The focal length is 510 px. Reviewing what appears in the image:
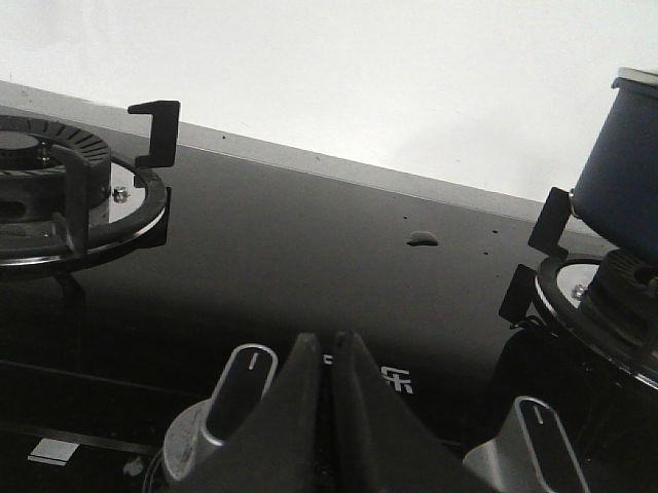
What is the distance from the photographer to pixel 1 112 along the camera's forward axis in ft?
1.51

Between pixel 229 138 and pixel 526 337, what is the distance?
1.216 feet

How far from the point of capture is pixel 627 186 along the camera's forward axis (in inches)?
11.42

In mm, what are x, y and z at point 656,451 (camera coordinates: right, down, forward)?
(150, 104, 234)

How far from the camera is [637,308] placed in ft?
1.00

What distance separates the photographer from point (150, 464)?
173mm

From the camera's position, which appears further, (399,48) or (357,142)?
(357,142)

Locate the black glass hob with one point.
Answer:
(309, 248)

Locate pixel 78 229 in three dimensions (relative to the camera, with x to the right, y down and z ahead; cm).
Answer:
(-12.6, 0.2, 25.7)

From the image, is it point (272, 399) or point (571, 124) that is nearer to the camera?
point (272, 399)

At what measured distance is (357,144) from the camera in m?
0.57

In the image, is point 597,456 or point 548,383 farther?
point 548,383

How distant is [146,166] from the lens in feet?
1.24

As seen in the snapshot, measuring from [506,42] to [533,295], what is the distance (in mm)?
288

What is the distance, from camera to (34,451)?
168 mm

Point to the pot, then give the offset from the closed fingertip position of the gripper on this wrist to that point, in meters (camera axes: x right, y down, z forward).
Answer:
(624,165), offset (0.170, -0.068, 0.177)

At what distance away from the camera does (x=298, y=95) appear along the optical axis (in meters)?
0.55

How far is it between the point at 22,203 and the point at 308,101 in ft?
1.08

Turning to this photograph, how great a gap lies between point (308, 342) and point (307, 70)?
47.0 cm
